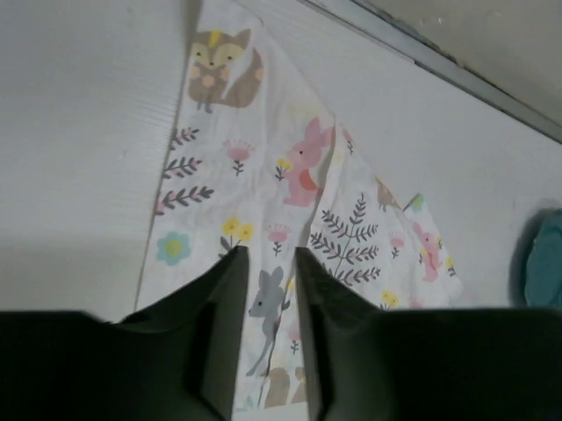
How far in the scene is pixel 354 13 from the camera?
330 millimetres

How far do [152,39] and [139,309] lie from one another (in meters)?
0.20

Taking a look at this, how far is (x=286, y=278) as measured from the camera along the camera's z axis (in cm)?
31.7

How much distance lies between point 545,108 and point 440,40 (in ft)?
0.84

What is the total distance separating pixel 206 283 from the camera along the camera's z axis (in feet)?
0.33

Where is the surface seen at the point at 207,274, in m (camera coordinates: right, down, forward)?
(-0.024, 0.019, 0.108)

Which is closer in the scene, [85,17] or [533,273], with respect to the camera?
[85,17]

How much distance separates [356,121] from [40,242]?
284 millimetres

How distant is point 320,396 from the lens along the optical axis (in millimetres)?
70

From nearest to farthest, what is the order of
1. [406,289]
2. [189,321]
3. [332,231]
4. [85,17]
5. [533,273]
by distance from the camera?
[189,321] → [85,17] → [332,231] → [406,289] → [533,273]

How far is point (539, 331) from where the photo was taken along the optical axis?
0.03 m

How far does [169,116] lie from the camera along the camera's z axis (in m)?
0.25

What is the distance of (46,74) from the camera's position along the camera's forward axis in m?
0.22

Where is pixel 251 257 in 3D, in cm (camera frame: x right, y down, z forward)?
(-2.8, 3.6, 29.8)

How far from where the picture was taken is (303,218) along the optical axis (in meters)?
0.32

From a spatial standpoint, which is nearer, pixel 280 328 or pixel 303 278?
pixel 303 278

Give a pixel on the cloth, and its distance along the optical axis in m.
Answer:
(264, 149), 0.295 m

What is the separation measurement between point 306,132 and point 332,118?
1.33 inches
